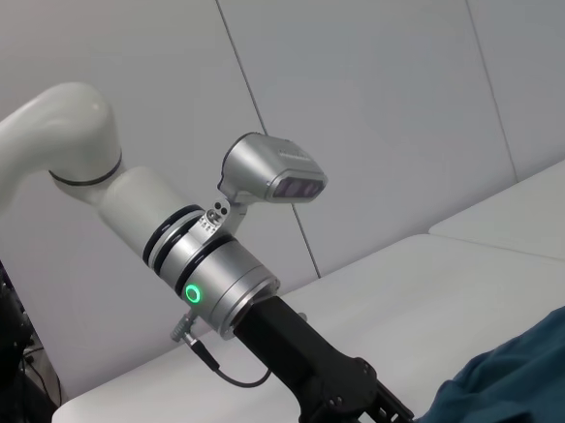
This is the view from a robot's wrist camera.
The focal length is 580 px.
Q1. Tell me how far into the scene the table near (433, 294) sits, measured from the camera. Round it. Don't use digits.
A1. Seventy centimetres.

Q2. does the camera sit more than 150 centimetres from pixel (434, 200)
Yes or no?
A2. No.

Q3. How much distance separates the camera from pixel (169, 171)? Round it. Don't use digits.
A3. Eighty-two centimetres.

Q4. Do you think pixel (175, 402) or pixel (172, 88) is closer to the camera?
A4. Pixel (175, 402).

Q5. need distance the table near (433, 294) to pixel (448, 207)
Round it. Don't use digits.
A5. Thirty centimetres.

Q6. the depth at pixel (377, 135)? Round it. Don't use digits.
A6. Ninety-one centimetres.

Q7. Say the depth of pixel (448, 207). Round it. Don't use digits.
A7. Ninety-seven centimetres.

